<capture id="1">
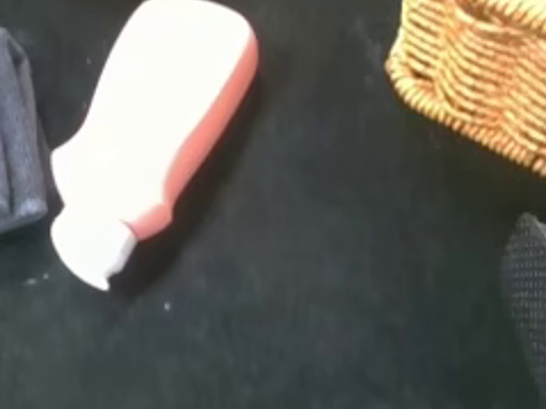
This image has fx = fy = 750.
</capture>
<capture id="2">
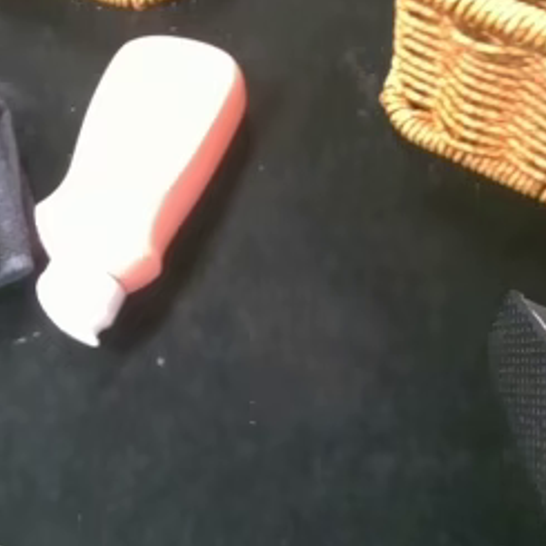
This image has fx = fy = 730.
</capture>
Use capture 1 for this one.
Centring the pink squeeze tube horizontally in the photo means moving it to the right.
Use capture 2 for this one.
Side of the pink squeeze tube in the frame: left.
